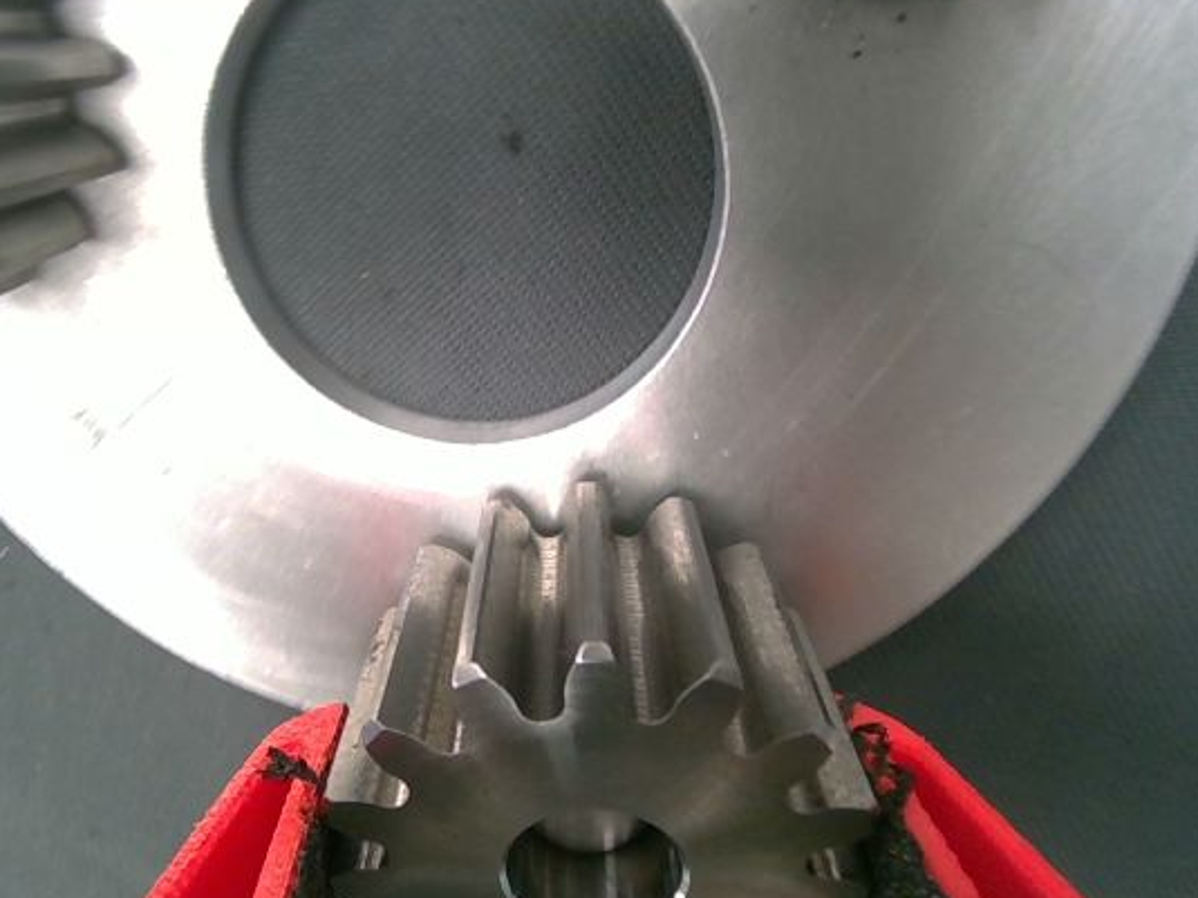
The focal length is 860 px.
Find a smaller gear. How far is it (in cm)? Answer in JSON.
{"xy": [596, 836], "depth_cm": 8.3}
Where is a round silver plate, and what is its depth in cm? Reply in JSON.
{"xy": [901, 312], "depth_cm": 8.9}
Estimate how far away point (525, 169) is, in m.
0.091
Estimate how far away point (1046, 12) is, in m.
0.076
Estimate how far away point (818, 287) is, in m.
0.089
